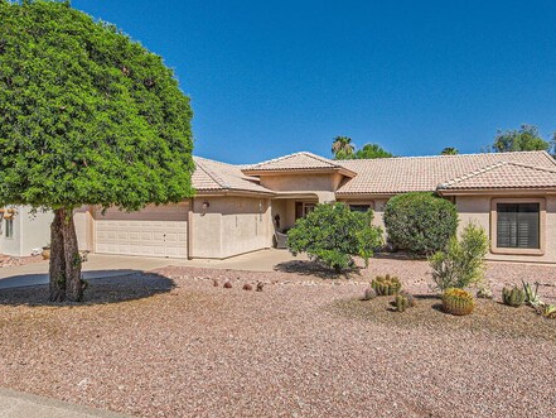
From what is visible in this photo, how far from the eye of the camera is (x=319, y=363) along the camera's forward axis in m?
5.71

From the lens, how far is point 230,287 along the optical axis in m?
11.0

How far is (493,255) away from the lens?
1636 centimetres

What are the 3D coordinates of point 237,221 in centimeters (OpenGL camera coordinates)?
(-178, -54, -1783)

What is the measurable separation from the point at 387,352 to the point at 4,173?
681 cm

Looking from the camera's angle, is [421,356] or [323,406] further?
[421,356]

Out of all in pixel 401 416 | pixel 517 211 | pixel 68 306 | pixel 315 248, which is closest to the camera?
pixel 401 416

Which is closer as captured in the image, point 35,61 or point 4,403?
point 4,403

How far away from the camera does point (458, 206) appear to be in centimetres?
1685

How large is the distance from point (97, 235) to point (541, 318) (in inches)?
672

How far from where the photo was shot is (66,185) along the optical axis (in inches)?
273

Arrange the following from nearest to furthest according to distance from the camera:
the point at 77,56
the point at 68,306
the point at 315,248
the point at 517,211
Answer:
the point at 77,56
the point at 68,306
the point at 315,248
the point at 517,211

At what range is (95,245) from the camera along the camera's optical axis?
18617mm

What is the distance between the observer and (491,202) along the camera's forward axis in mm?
16286

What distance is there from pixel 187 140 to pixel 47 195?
11.1ft

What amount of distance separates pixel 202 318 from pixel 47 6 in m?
6.48

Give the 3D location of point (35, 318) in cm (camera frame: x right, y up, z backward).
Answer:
(-461, -208, -775)

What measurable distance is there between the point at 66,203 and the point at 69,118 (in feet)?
5.27

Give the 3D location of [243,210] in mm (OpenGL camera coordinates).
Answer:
(-1553, -40, -18397)

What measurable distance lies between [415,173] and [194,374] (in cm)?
1889

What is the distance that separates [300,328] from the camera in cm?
733

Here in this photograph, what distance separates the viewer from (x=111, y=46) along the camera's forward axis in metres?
7.82

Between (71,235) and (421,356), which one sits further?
(71,235)
